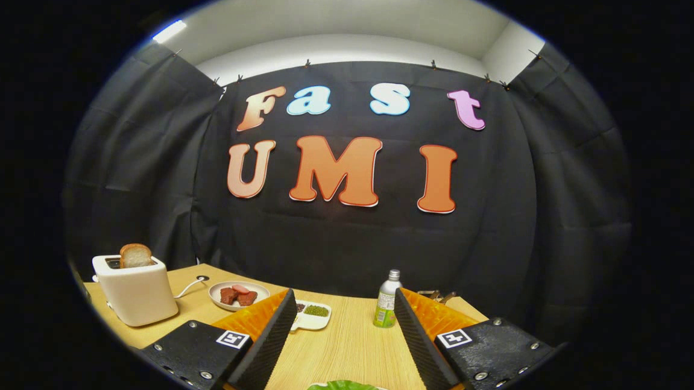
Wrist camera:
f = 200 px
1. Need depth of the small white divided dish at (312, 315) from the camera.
42.5 centimeters
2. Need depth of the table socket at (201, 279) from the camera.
47.6 centimeters
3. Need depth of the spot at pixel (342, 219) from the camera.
76.9 centimeters
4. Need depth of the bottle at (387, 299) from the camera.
39.5 centimeters
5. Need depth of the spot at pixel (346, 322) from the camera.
41.5 centimeters
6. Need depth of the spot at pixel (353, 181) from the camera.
78.1 centimeters
